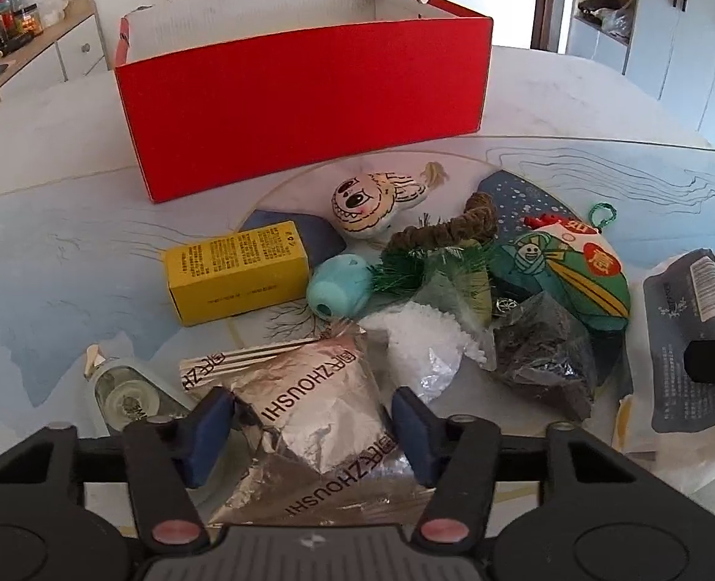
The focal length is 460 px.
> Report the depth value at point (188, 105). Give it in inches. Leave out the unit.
10.3
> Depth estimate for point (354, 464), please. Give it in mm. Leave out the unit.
129
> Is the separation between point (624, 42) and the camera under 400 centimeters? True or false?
True
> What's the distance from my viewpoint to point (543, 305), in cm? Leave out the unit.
19.2
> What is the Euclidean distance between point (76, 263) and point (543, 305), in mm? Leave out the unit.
278
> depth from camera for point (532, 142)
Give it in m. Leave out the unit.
0.377
